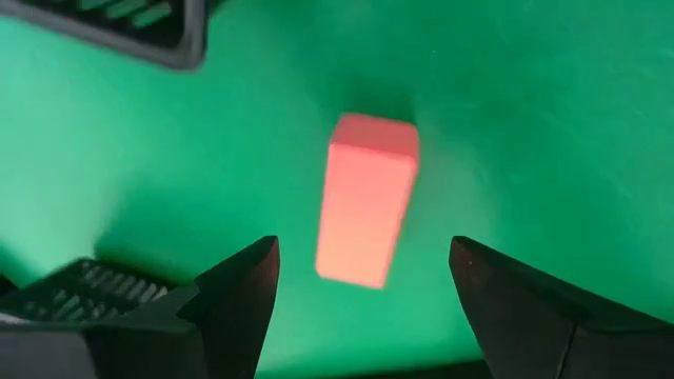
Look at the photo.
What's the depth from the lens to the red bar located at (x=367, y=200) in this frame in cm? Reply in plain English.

Somewhere near 12.5cm.

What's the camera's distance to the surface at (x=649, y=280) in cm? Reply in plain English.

Close to 15.3cm.

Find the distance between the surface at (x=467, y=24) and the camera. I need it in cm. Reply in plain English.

Around 11.5cm.

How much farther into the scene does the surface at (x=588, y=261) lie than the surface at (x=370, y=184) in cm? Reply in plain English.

It's 3.2cm deeper.

